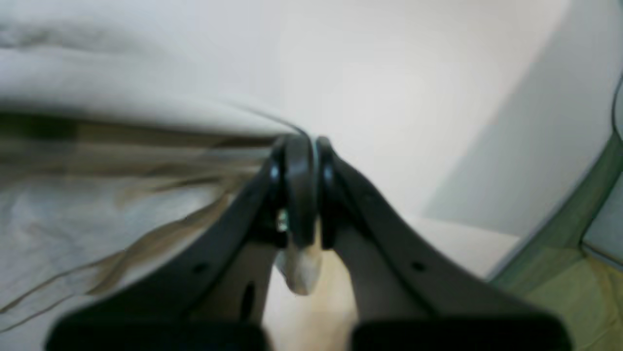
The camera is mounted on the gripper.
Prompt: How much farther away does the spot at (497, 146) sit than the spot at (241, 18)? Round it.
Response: by 6 centimetres

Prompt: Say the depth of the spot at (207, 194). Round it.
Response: Maybe 15 centimetres.

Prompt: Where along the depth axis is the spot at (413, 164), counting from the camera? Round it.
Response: Looks like 20 centimetres.

